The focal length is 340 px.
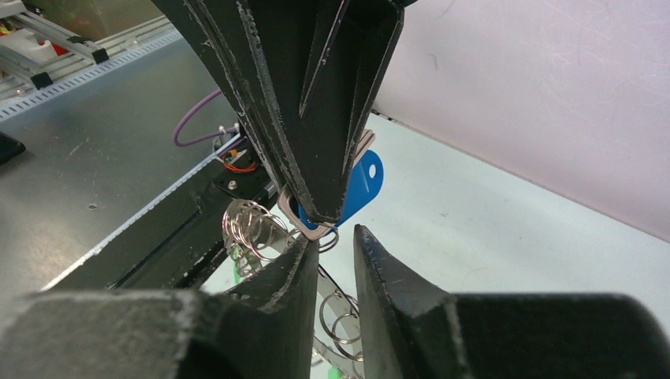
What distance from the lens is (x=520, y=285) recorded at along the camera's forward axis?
49.3cm

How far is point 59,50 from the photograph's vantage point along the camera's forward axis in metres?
0.731

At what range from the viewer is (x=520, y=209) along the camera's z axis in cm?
58.9

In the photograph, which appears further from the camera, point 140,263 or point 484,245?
point 484,245

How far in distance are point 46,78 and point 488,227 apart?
863 millimetres

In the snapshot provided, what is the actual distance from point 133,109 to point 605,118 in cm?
84.1

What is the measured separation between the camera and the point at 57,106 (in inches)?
24.45

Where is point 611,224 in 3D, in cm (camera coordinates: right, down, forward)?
(48.0, 5.9, 59.0)

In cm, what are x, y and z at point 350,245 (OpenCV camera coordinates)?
(1.9, 8.0, 50.5)

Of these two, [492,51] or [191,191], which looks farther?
[492,51]

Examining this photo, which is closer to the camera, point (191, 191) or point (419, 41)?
point (191, 191)

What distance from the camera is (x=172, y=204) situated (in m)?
0.508

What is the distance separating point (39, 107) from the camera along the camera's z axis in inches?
24.17

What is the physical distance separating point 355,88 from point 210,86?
2.217ft

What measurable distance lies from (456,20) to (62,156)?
69.9 cm

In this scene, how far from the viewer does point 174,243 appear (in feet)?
1.540

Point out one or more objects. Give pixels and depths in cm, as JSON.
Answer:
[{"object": "blue-headed key", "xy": [362, 184], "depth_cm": 13.6}]

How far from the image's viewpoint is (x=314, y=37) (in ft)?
0.359
